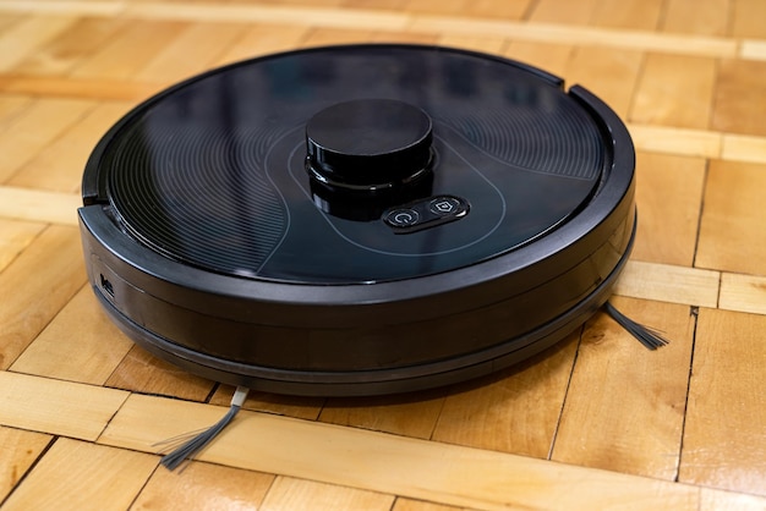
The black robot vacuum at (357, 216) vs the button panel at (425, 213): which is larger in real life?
The black robot vacuum.
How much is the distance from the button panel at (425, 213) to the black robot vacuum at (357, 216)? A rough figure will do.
4 centimeters.
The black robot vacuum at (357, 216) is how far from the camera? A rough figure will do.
90 centimeters.
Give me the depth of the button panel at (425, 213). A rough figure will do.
89 centimeters.
